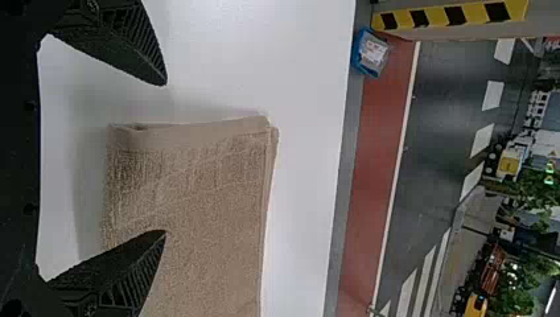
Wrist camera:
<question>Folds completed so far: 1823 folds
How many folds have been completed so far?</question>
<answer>So far, 1823 folds have been completed.</answer>
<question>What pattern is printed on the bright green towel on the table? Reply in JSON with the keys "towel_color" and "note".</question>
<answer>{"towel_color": "brown", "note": "The towel is brown, not bright green, and it has no printed pattern."}</answer>
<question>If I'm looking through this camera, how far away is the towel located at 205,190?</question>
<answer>approximately 0.27 metres</answer>
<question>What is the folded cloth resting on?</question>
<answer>The folded cloth is resting on a white surface.</answer>
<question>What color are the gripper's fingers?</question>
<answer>Black</answer>
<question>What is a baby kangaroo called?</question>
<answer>A joey</answer>
